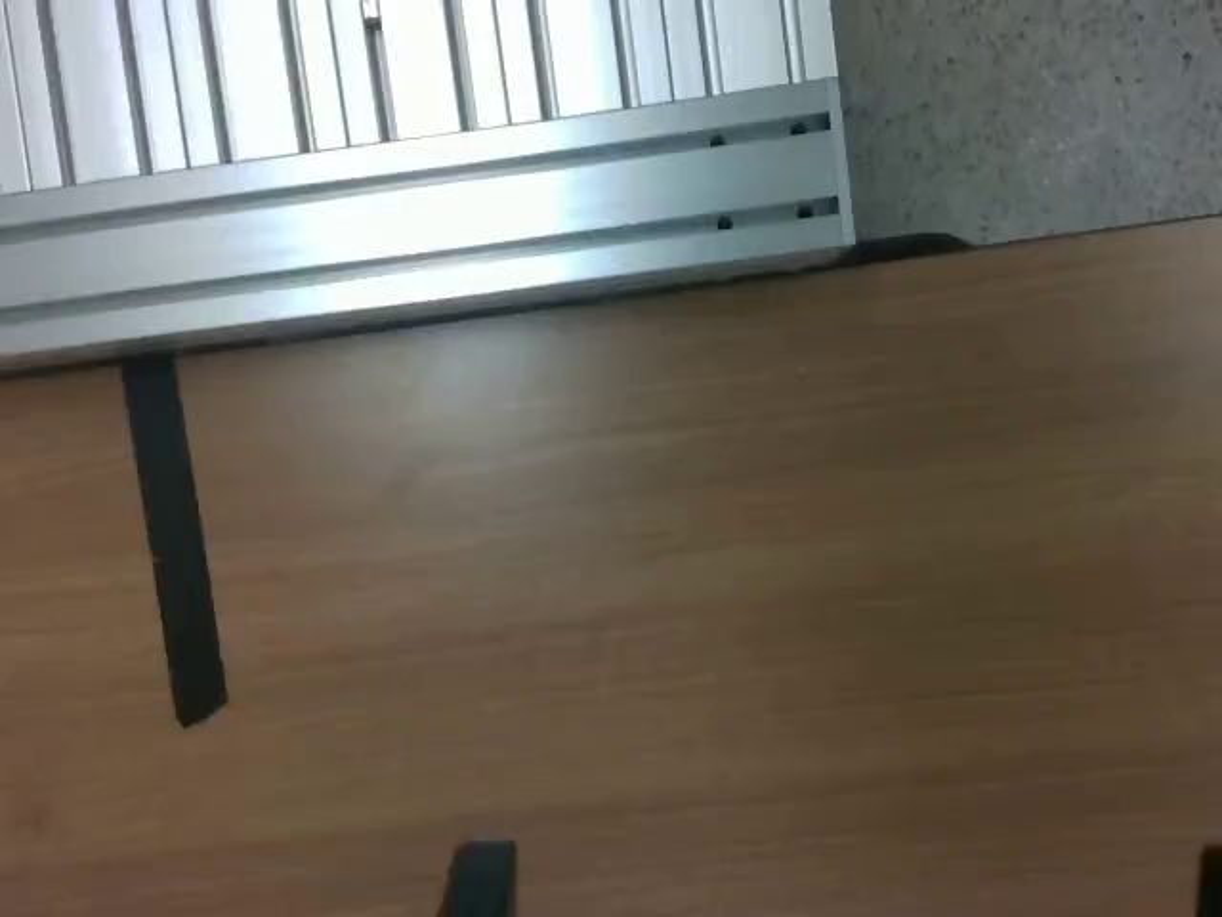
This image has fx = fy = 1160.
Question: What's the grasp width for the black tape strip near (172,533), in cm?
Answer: Around 2.4 cm across.

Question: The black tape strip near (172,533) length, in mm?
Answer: Looks like 159 mm.

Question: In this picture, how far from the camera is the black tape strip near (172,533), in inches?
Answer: Its depth is about 19.9 in.

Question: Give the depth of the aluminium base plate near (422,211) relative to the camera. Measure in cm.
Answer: Roughly 46.0 cm.

